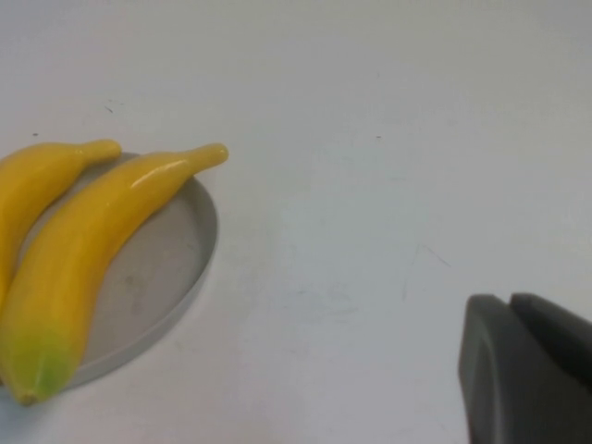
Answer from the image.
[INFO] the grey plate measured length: 5.4 inches
